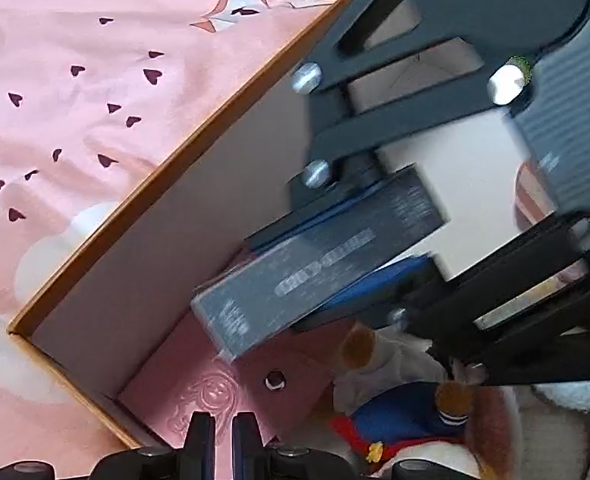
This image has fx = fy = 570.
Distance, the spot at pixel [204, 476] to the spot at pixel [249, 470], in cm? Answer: 1 cm
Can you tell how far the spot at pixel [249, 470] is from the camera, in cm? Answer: 11 cm
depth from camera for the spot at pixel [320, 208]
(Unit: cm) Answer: 17 cm
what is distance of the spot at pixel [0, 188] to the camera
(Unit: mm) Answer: 348 mm
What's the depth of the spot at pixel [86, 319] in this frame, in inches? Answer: 8 in
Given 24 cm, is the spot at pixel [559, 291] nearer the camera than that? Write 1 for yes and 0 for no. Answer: 1
